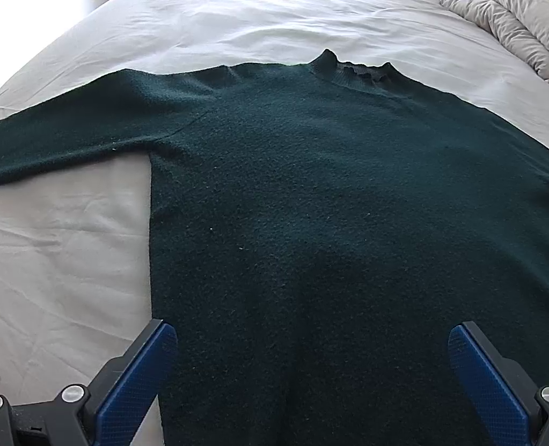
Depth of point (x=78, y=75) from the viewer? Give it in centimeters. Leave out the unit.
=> 40.3
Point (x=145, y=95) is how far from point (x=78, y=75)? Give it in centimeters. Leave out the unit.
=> 17.6
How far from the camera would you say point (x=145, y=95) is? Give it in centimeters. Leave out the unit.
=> 34.7
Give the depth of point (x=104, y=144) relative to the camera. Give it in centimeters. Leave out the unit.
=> 30.5
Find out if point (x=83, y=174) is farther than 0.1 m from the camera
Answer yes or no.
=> Yes
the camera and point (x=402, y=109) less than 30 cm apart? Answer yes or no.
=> No
